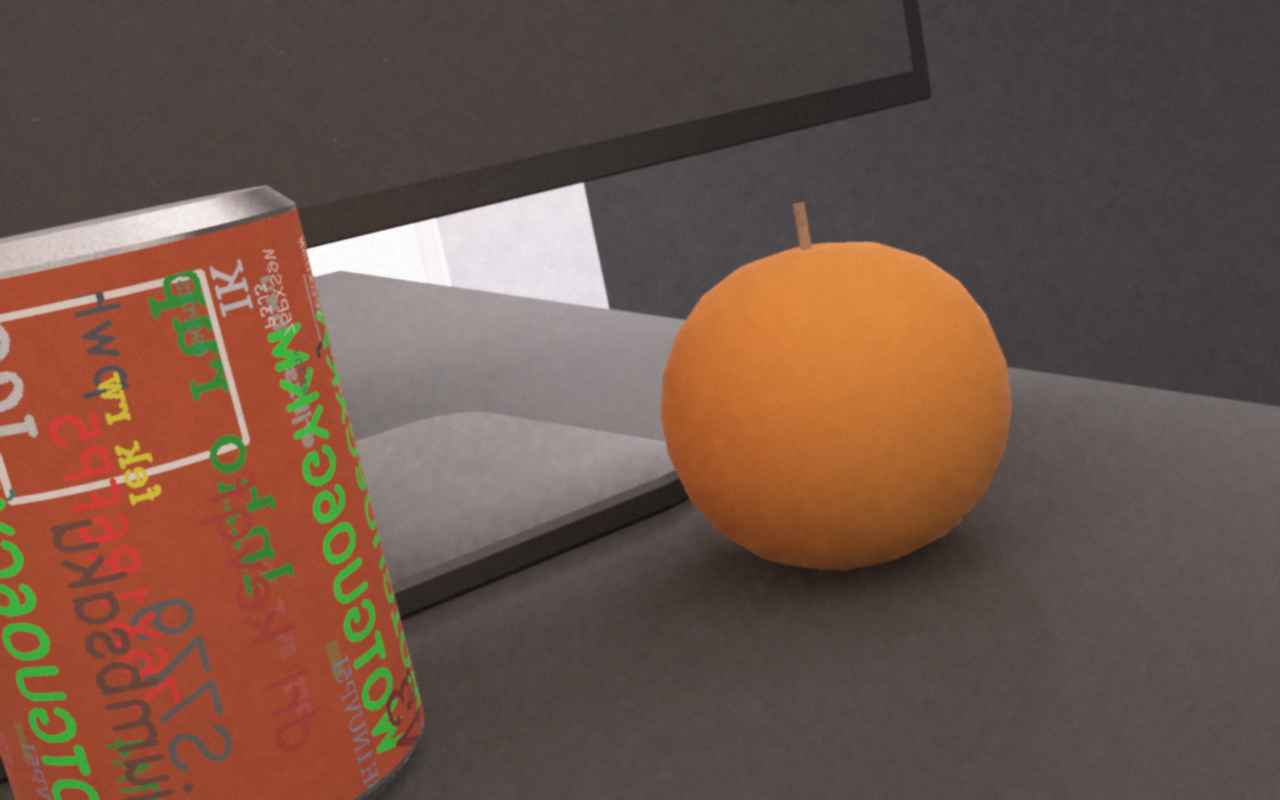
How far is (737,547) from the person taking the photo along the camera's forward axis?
0.339m

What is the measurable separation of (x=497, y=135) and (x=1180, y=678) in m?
0.273

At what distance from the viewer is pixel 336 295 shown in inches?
44.09

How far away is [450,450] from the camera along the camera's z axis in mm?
458

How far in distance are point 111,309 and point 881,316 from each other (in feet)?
0.483

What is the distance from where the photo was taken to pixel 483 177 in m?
0.428

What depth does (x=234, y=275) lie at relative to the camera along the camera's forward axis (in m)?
0.221

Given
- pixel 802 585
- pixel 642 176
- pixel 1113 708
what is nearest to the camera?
pixel 1113 708

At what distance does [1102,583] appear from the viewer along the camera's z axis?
0.276 meters

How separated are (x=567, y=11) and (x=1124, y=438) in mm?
218

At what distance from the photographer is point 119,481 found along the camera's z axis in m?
0.213

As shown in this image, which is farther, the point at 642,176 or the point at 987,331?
the point at 642,176

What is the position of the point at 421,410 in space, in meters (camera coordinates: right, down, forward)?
(-0.094, 0.004, 0.586)

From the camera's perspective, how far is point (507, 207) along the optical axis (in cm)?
358.7

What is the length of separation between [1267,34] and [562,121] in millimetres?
406

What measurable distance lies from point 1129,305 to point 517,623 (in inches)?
22.81

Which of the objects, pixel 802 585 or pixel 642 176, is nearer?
pixel 802 585

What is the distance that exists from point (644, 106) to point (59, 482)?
0.288 meters

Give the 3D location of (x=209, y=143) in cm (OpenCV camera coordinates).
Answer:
(-11.9, -7.1, 37.9)

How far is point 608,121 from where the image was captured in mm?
452

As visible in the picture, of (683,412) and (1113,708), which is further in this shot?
(683,412)

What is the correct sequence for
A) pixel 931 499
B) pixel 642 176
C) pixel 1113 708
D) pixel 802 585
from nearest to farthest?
pixel 1113 708 < pixel 931 499 < pixel 802 585 < pixel 642 176

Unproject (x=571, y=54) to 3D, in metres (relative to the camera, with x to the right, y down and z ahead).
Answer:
(-0.022, -0.112, 0.443)
